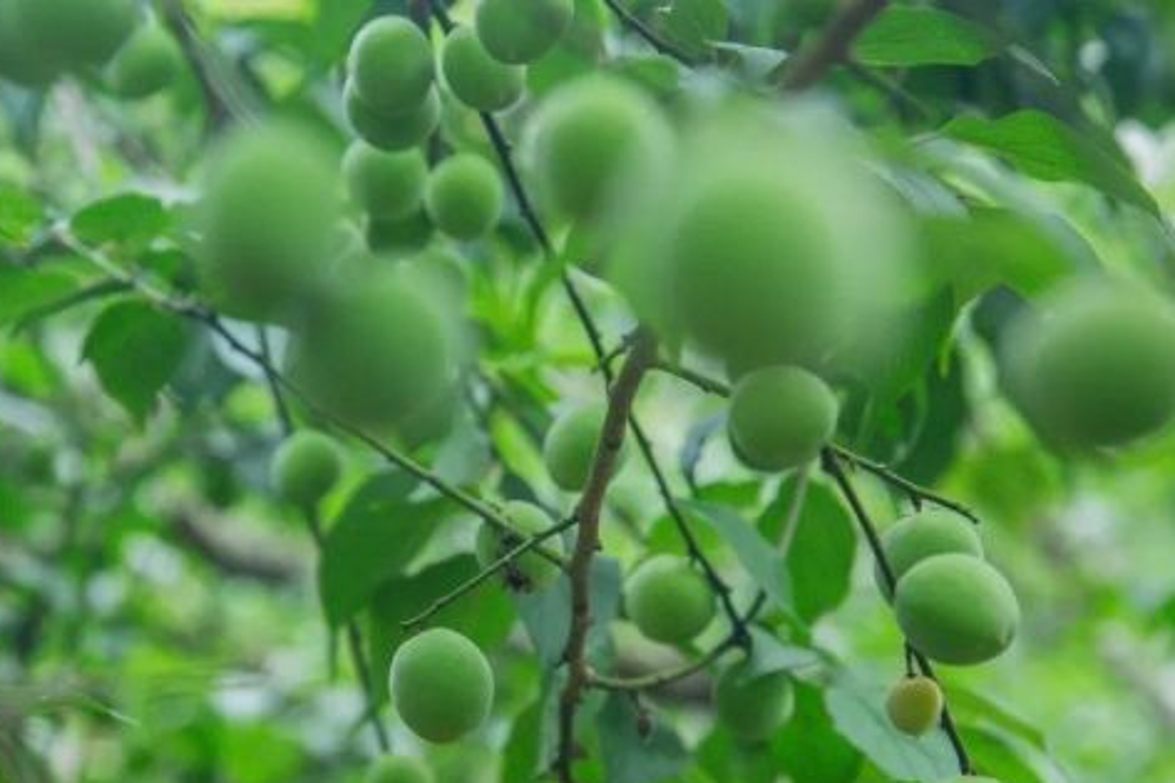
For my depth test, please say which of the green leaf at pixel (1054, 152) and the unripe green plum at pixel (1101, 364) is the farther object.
the green leaf
